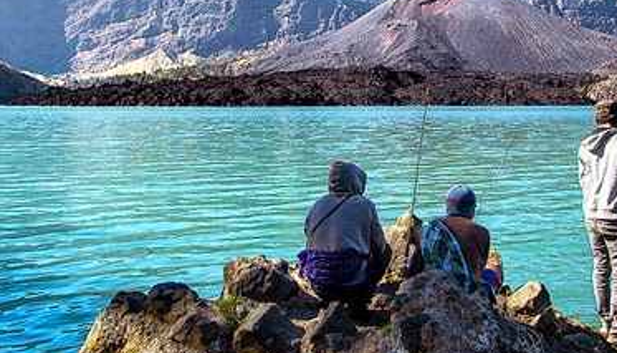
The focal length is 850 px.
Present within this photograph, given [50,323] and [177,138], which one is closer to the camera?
[50,323]

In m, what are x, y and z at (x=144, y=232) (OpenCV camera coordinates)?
(-3.74, 1.26, 20.81)

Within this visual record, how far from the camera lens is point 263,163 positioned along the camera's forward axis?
40.3 meters

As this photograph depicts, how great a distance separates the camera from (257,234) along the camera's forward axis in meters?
20.1

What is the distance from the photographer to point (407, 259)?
33.2ft

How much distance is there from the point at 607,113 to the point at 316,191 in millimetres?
18885

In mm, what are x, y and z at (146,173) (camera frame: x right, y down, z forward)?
(-6439, -215, 35845)

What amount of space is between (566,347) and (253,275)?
345 centimetres

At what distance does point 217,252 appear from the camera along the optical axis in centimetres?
1801

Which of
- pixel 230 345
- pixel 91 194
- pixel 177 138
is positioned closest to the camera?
pixel 230 345

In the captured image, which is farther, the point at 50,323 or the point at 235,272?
the point at 50,323

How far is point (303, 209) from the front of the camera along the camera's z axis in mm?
24236

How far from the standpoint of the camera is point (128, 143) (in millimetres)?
56916

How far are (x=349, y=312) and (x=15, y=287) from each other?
814cm

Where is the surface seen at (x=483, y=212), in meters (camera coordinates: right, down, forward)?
(4.98, 1.04, 23.75)

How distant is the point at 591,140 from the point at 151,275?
8.94 metres

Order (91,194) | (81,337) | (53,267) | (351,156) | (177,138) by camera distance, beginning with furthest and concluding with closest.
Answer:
(177,138)
(351,156)
(91,194)
(53,267)
(81,337)

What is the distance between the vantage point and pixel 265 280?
962cm

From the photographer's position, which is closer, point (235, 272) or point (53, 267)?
point (235, 272)

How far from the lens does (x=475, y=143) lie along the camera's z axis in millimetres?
55329

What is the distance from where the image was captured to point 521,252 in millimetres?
17735

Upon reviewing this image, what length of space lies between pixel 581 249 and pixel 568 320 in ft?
27.8

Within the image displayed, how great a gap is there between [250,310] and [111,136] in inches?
2315
